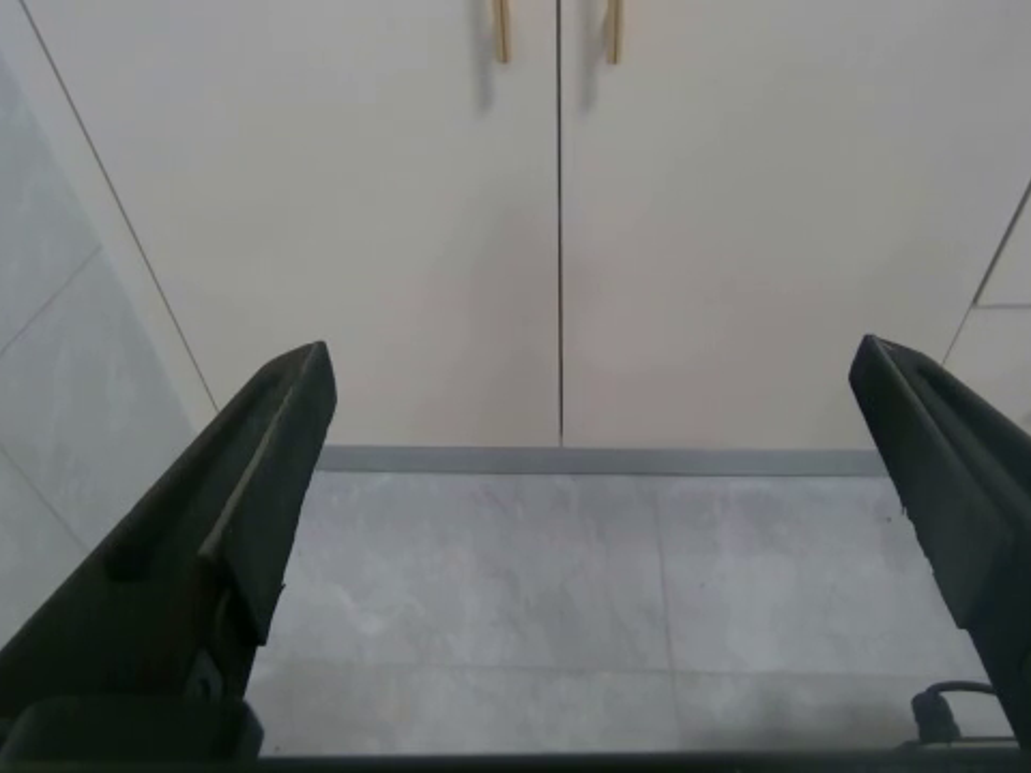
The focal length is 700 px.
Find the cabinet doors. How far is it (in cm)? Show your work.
Position in the image: (763, 215)
Endpoints: (563, 224), (1006, 224)
Size in the image = 1006 - 563 = 443 px
Actual size ~ 42.5 cm
Distance from the camera = focal length * actual size / size in the image = 700 * 42.5 / 443 = 67.2 cm
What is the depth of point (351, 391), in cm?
83.5
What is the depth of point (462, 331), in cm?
77.1
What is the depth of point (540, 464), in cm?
101.0
